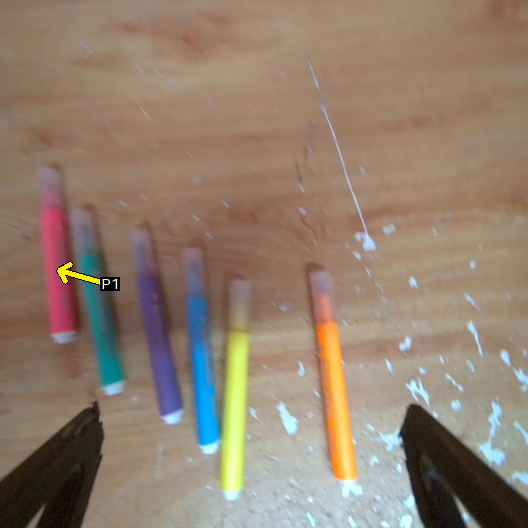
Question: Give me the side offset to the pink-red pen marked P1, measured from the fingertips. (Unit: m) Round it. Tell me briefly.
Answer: Probably 0.14 metres left.

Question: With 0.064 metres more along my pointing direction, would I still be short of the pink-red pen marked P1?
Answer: yes

